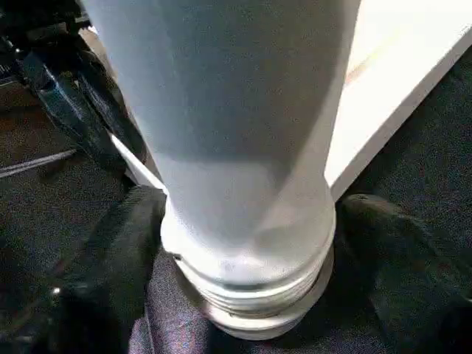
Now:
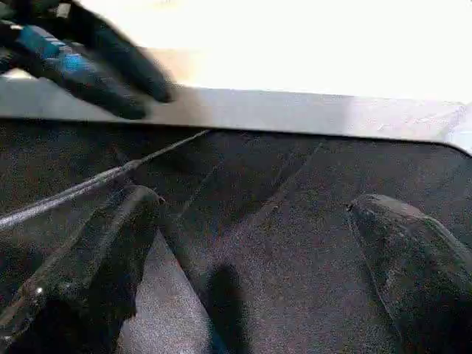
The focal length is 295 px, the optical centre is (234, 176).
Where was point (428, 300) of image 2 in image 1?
on the gripper
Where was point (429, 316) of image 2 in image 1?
on the gripper
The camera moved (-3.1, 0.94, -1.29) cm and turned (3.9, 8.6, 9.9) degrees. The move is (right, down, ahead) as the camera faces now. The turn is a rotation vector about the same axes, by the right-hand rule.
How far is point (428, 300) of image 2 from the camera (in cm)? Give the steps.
Match in image 1: it moves with the camera, so can't triangulate
Depth by eye ≈ 6.2 cm
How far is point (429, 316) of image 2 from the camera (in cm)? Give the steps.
Match in image 1: it moves with the camera, so can't triangulate
Depth by eye ≈ 6.3 cm
